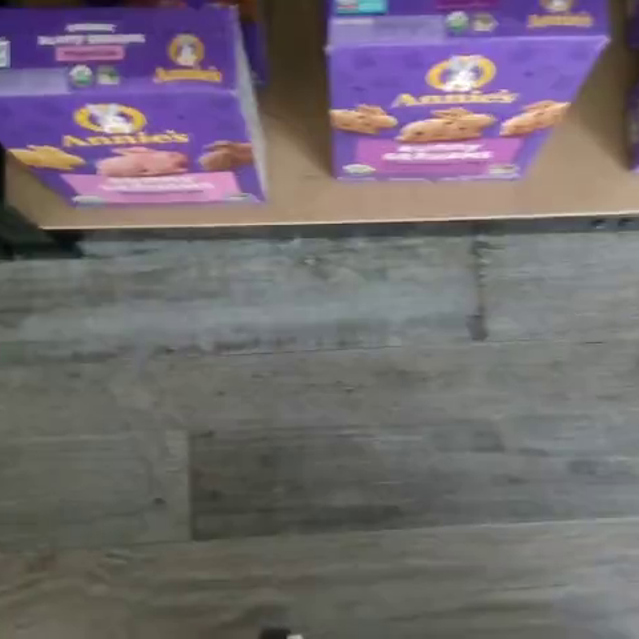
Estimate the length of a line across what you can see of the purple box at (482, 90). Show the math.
Real size: about 13.6 cm
Endpoints: (332, 90), (577, 90)
Apparent size = 577 - 332 = 245 px
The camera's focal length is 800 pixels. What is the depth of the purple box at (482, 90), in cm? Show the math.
Depth = focal length * real size / apparent size = 800 * 13.6 / 245 = 44.4 cm
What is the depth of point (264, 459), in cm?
62.7
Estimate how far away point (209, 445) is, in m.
0.629
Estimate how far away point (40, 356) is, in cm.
64.0
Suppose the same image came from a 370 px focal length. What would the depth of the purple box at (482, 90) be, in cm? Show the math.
Depth = focal length * real size / apparent size = 370 * 13.6 / 245 = 20.5 cm
